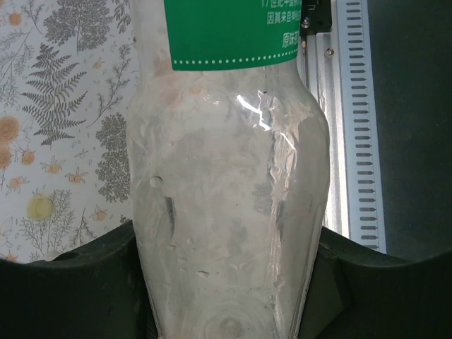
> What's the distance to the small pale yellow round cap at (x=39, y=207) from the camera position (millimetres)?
Maybe 366 mm.
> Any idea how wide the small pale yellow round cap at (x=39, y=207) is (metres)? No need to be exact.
The small pale yellow round cap at (x=39, y=207): about 0.04 m.
